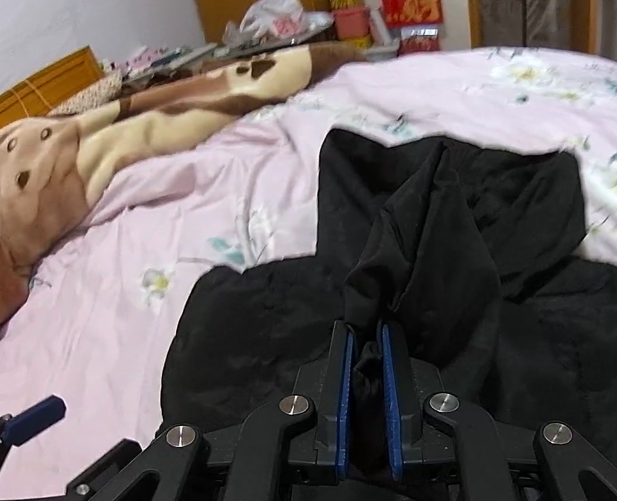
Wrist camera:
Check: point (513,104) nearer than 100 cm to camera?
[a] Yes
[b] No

[a] Yes

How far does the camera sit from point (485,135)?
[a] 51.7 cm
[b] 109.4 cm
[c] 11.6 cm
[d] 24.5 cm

[a] 51.7 cm

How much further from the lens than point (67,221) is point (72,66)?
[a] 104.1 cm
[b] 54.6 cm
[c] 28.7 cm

[b] 54.6 cm

